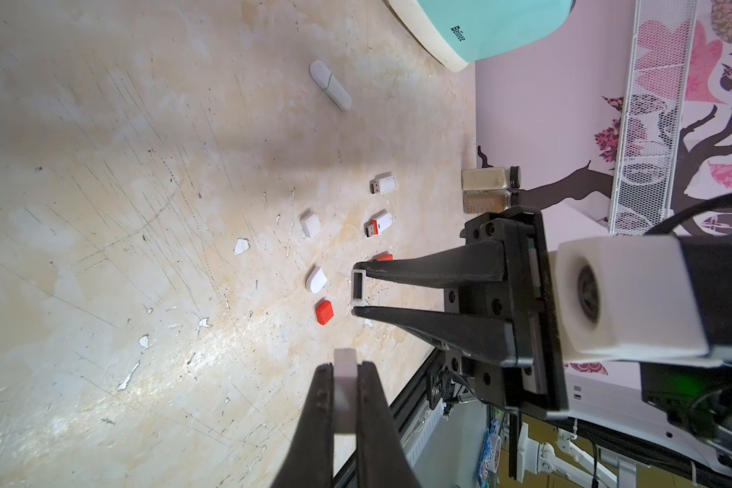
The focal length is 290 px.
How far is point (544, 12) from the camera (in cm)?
38.4
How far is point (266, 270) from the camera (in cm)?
24.1
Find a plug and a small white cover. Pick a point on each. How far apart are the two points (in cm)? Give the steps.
Plug: pixel (358, 275), depth ≈ 16.9 cm
Small white cover: pixel (345, 375), depth ≈ 8.5 cm
Difference across the image ≈ 1.5 cm
Depth difference = 16.9 − 8.5 = 8.4 cm
Total distance = √(difference across the image² + depth difference²) = √(1.5² + 8.4²) = 8.5 cm
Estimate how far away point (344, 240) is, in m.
0.32
